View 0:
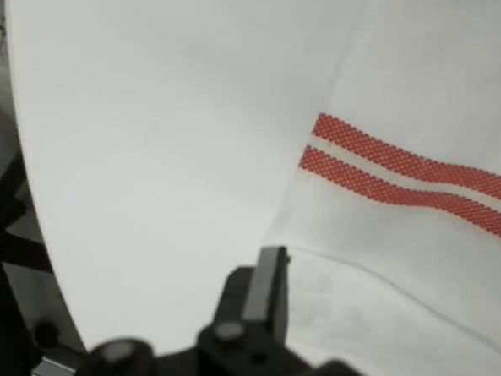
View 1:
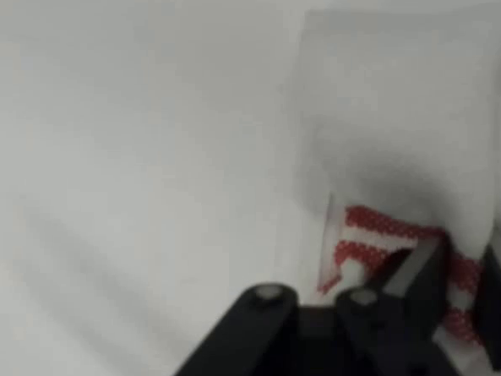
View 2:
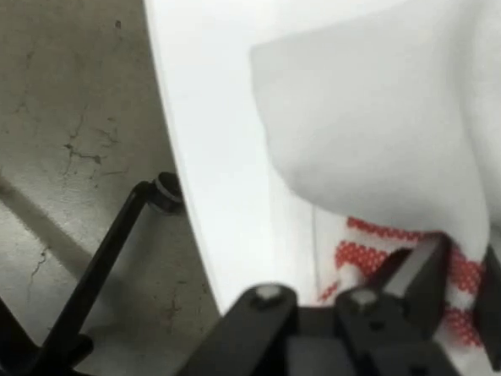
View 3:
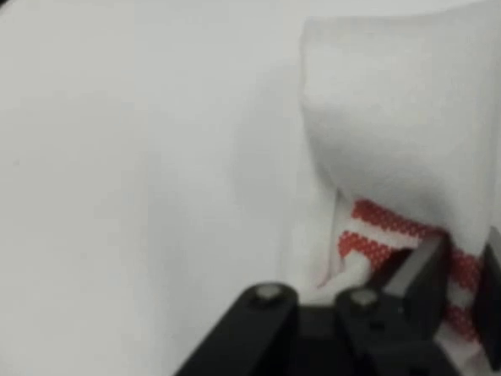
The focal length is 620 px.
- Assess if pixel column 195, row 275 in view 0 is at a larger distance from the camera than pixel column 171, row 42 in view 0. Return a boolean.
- True
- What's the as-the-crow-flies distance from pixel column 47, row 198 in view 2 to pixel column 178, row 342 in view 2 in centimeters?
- approx 33.5 cm
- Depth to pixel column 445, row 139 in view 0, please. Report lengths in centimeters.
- 24.6 cm from the camera.
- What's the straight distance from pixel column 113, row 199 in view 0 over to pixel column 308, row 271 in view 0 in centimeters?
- It comes to 10.4 cm.
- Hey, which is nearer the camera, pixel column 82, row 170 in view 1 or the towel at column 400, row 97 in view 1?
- The towel at column 400, row 97 in view 1, by the look of it.
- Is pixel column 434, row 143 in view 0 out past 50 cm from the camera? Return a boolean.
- False
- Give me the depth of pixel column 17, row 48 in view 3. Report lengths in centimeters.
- I'd estimate 23.7 cm.
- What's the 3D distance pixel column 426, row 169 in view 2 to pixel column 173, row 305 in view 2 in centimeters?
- Around 98.1 cm.
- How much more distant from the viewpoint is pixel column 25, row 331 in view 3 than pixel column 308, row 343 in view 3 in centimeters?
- Estimated 11.3 cm.
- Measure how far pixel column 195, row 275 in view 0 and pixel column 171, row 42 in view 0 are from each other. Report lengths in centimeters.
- Estimated: 11.9 cm.
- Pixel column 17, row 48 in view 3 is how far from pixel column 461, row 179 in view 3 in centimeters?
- I get 16.7 cm.
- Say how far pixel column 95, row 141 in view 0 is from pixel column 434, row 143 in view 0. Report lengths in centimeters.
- roughly 15.9 cm
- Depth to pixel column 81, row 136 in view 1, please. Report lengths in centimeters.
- About 20.2 cm.
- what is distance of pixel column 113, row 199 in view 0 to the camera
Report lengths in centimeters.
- It's about 31.9 cm away.
